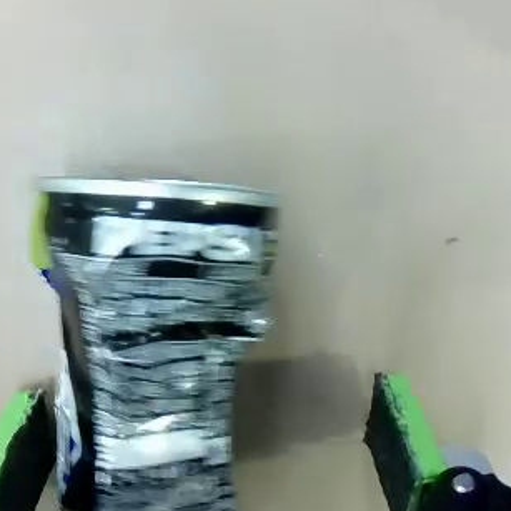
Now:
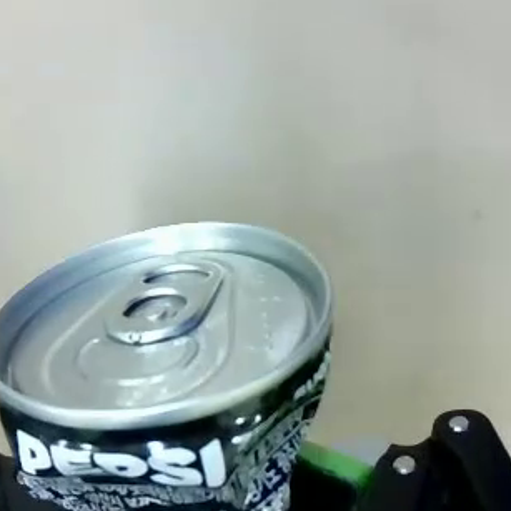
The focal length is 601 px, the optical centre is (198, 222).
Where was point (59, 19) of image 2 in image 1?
out of view
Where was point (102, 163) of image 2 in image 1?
[11, 191]
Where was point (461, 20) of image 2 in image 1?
[435, 12]
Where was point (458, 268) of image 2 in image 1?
[439, 302]
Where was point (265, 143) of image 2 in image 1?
[205, 162]
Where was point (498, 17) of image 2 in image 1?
[476, 7]
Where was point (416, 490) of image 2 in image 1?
on the gripper
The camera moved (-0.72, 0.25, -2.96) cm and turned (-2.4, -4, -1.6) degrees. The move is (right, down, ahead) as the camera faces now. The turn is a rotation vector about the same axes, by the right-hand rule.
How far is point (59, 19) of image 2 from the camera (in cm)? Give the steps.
Same point in image 1: out of view, so can't triangulate
Estimated depth ≈ 16.9 cm
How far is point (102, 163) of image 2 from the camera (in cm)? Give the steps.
Same point in image 1: (11, 191)
Lens distortion: too large to triangulate
Estimated depth ≈ 17.5 cm
